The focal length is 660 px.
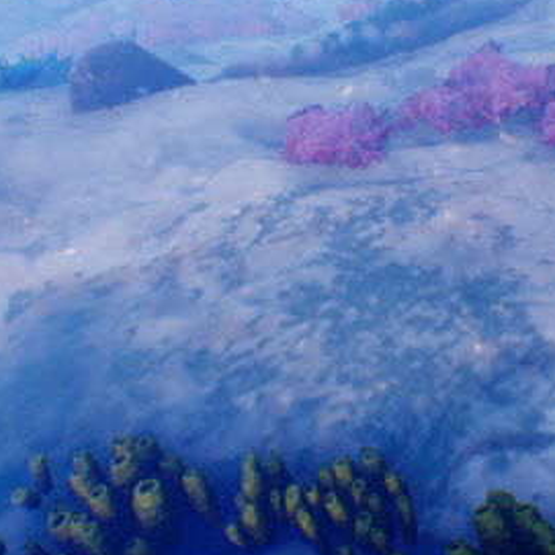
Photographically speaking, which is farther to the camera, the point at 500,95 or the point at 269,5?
the point at 269,5

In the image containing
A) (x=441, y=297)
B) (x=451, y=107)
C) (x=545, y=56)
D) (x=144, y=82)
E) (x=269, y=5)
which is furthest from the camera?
(x=269, y=5)

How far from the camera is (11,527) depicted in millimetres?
5977

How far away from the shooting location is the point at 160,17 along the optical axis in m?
19.0

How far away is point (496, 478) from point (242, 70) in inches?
334

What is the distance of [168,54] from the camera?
42.9 feet

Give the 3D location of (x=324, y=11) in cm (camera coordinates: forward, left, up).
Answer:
(1968, -150, 828)

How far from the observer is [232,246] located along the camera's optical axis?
8.05 metres

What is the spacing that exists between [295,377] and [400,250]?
1.92 metres

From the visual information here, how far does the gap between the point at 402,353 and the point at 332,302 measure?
1.05 m

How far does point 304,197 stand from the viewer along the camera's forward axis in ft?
27.5

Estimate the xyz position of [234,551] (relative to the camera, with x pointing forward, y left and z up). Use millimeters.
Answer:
(5412, 248, -2036)

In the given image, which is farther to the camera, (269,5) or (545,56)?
(269,5)

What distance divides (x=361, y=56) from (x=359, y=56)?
4 centimetres

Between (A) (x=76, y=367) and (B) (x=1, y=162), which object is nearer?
(A) (x=76, y=367)

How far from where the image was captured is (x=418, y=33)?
11627 mm

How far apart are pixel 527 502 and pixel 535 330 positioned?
239 cm

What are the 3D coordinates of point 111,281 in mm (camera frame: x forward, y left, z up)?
(8373, 1841, 8)

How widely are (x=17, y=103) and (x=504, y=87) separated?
25.3ft

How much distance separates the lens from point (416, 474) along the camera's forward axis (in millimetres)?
5312

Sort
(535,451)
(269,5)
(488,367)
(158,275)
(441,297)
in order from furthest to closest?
(269,5) → (158,275) → (441,297) → (488,367) → (535,451)

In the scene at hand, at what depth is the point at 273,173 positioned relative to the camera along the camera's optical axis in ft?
29.1

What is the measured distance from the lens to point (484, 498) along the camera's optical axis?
16.1 ft
